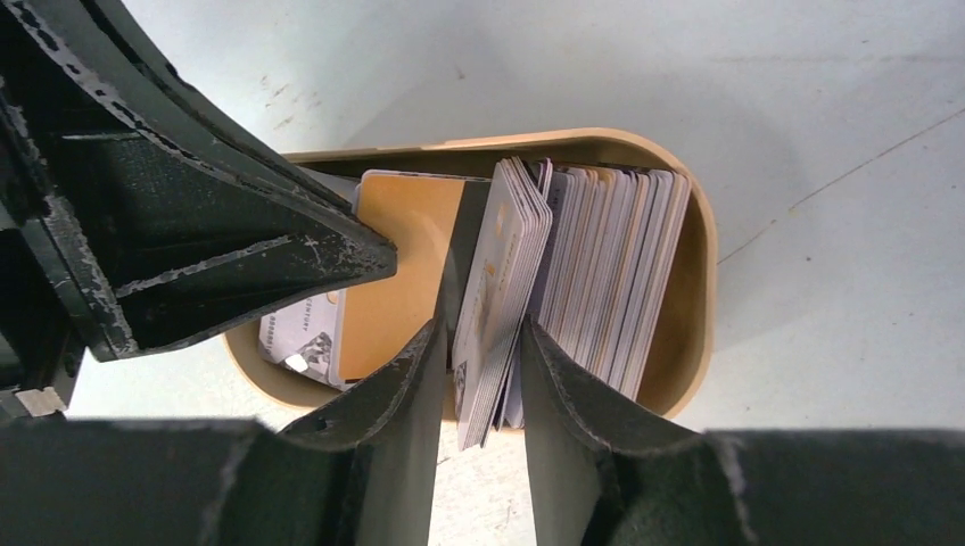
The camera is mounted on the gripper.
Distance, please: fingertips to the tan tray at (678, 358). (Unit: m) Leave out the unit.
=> 0.063
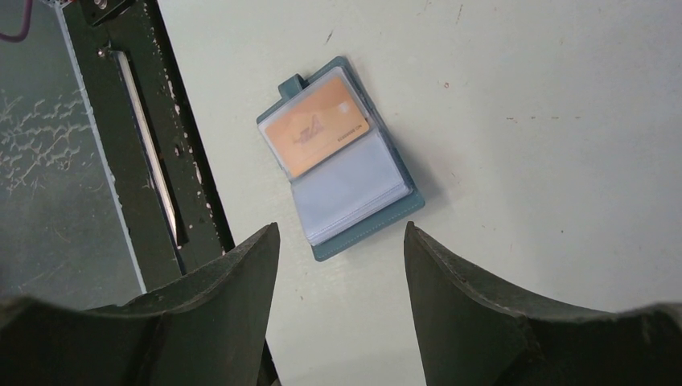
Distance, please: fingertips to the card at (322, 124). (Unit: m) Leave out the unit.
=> 0.179
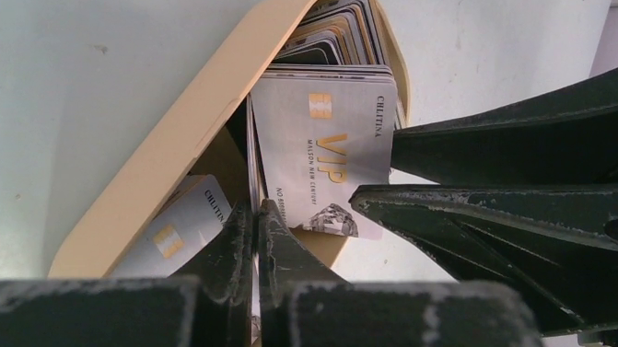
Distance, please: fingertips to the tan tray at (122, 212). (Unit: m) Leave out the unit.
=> 0.048
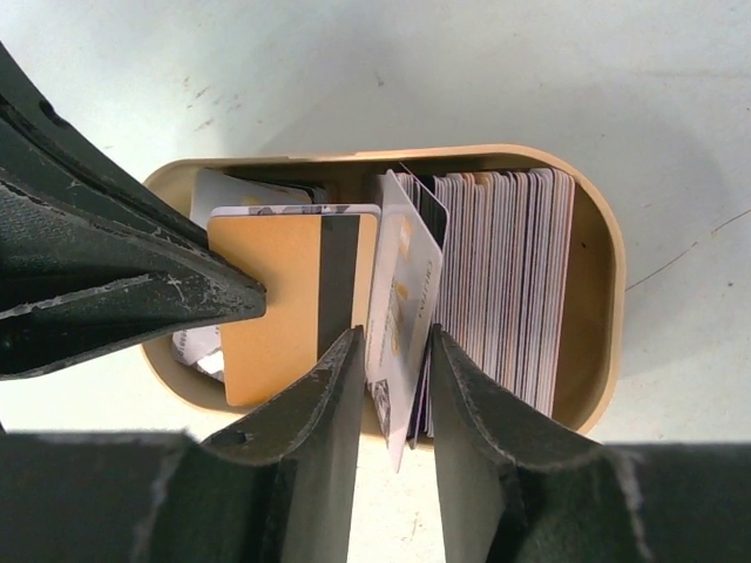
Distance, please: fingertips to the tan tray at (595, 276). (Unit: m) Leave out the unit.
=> 0.062
